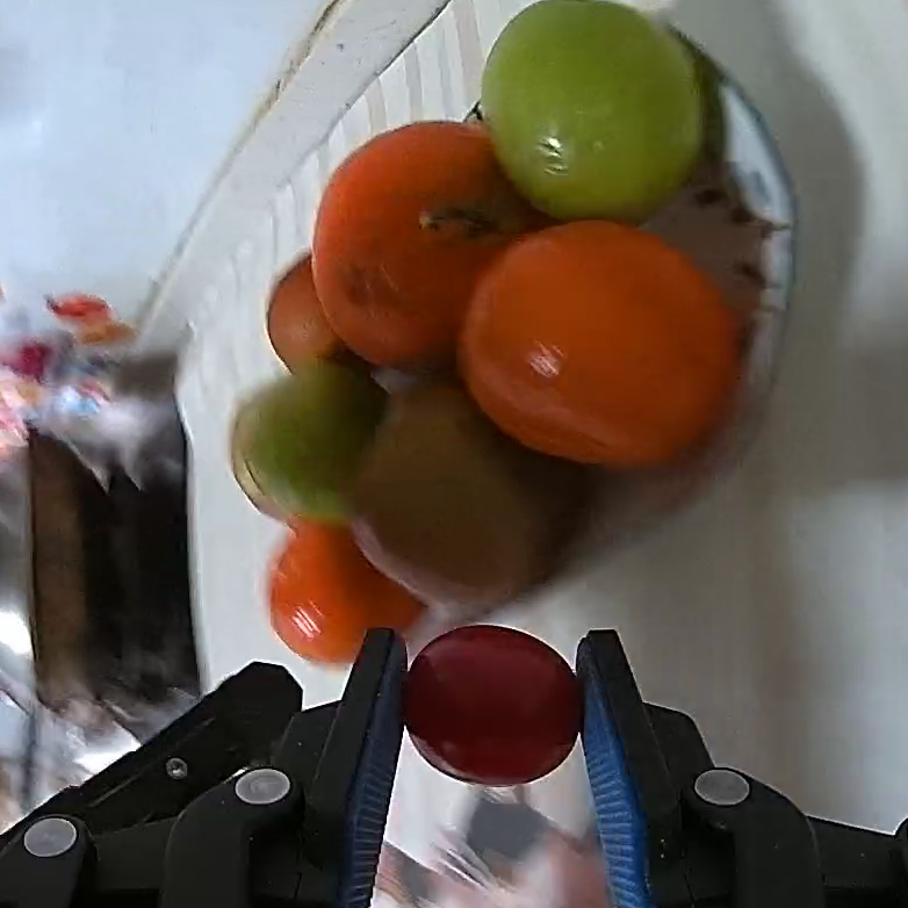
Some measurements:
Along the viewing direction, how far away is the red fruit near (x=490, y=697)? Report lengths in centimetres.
10.9
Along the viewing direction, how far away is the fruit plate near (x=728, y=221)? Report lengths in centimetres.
15.9
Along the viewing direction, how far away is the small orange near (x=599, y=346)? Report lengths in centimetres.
14.4
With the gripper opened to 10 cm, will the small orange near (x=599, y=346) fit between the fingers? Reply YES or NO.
YES
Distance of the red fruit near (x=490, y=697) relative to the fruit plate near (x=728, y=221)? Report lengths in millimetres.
122
